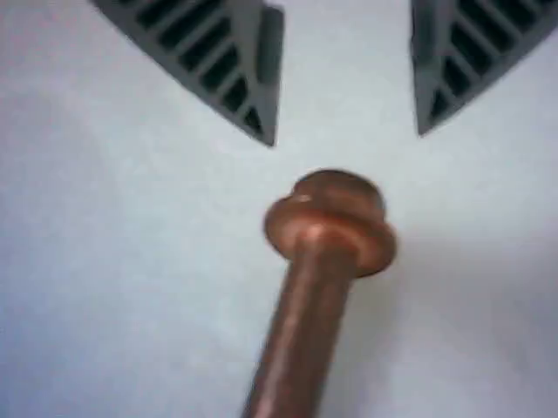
Give me the range from the camera to the spot at pixel <125, 79>. (in centimeters) -> 13.5
Depth estimate for the spot at pixel <29, 182>, please. (in centimeters) -> 15.5
What's the depth to the spot at pixel <55, 37> in centimeters? -> 12.4
What's the range from the camera to the spot at pixel <50, 206> in centimeters? -> 16.3
So how far away from us is the spot at pixel <130, 83> in this picture in centimeters? -> 13.6
